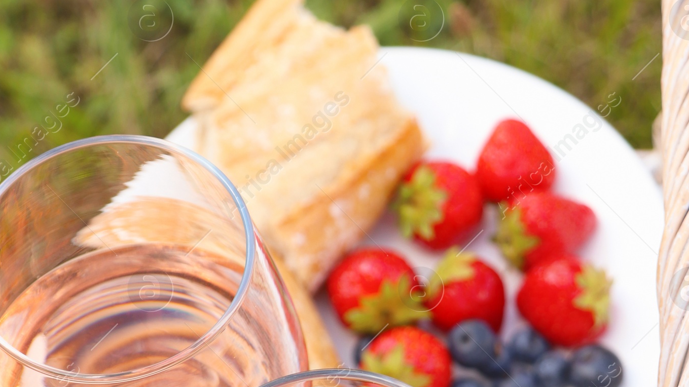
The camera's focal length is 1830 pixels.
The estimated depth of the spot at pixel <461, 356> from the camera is 67 cm.
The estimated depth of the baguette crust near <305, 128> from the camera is 69 cm.
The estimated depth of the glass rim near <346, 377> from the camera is 46 cm.
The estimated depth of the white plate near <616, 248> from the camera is 65 cm.
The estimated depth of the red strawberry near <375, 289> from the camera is 67 cm.
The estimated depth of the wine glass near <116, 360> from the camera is 53 cm.
